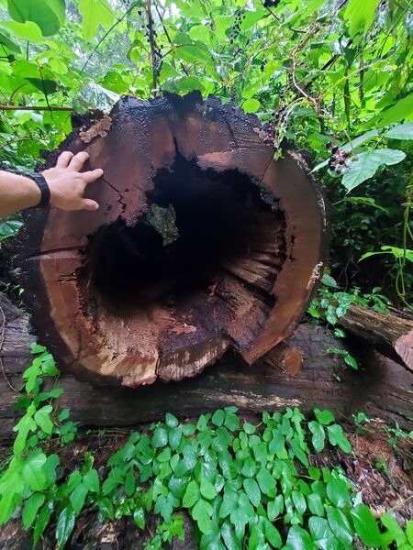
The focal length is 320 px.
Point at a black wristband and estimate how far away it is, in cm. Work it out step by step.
Position in the image: (39, 183)
Endpoints: (20, 170), (50, 202)
Span in pixels = sqrt((50 - 20)^2 + (202 - 170)^2) = 44 px
Real span ≈ 8.1 cm
Depth = focal length * real span / span in pixels = 320 * 8.1 / 44 = 58.9 cm
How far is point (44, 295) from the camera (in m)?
0.67
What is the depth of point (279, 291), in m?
0.84
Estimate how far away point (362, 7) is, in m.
0.51
